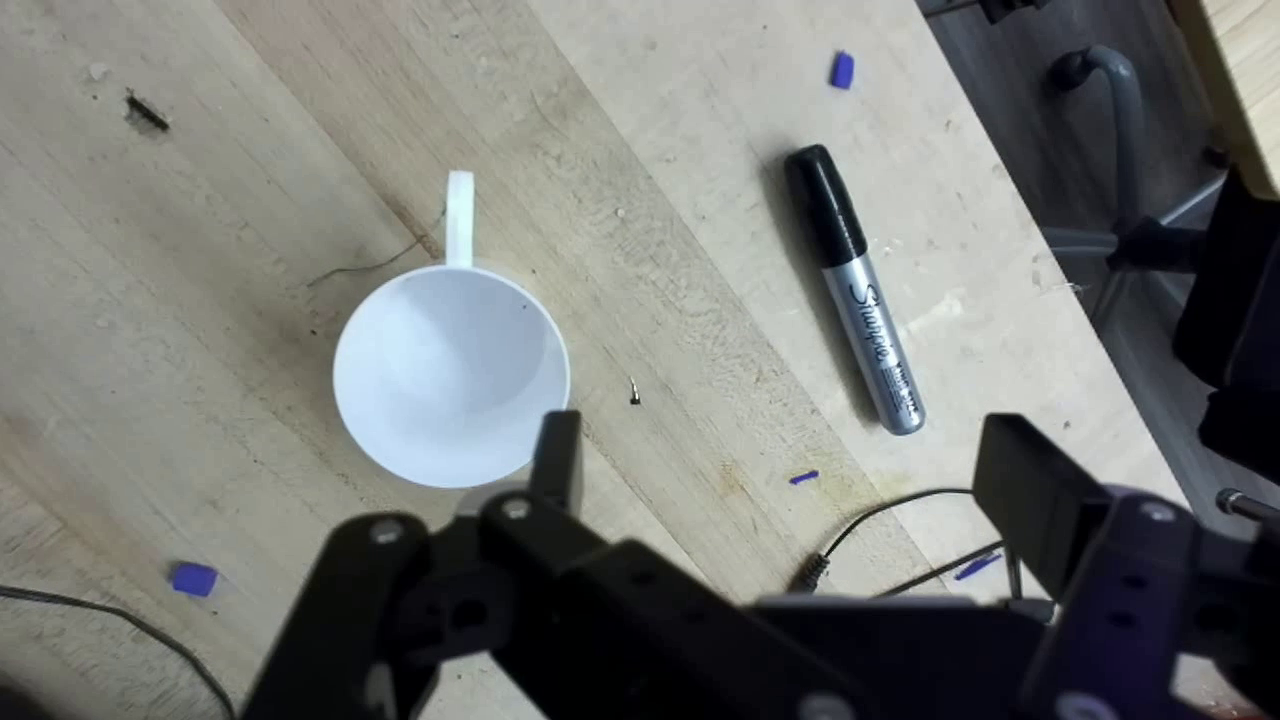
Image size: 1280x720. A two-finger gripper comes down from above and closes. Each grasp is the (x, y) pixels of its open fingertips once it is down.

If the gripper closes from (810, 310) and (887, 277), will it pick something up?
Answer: Yes

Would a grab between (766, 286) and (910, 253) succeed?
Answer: Yes

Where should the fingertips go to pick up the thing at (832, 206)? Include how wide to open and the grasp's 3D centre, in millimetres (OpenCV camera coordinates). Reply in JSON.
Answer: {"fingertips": [[808, 314], [889, 274]], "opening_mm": 42, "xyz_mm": [93, -30, 333]}

